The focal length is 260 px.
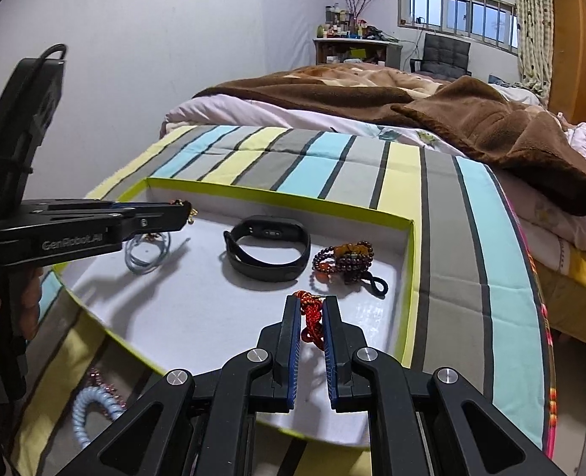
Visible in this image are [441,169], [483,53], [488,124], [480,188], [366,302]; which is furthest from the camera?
[483,53]

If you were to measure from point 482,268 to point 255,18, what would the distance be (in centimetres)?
201.1

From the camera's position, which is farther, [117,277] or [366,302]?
[117,277]

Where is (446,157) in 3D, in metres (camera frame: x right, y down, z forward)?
(0.219, -0.117, 0.315)

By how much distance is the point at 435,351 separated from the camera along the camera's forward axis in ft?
0.430

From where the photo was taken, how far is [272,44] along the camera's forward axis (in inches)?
62.59

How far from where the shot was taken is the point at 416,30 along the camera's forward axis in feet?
5.454

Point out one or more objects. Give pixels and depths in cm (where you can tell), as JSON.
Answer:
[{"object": "striped cover", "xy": [441, 226], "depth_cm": 21.3}, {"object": "red braided cord", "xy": [310, 320]}, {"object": "dark red bead bracelet", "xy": [346, 260]}, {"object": "light blue coil tie", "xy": [92, 410]}]

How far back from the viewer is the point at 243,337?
0.152 m

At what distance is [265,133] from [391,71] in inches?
37.14

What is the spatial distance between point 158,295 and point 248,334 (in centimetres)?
8.1

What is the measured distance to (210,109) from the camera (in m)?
0.634

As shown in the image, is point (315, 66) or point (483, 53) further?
point (483, 53)

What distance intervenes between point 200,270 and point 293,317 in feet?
0.389

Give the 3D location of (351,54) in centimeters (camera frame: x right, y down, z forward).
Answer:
(53.8, -177.2, 201.5)

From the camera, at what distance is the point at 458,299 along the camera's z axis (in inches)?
6.10

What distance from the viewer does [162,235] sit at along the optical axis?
226 millimetres

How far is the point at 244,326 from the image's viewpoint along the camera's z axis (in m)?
0.157
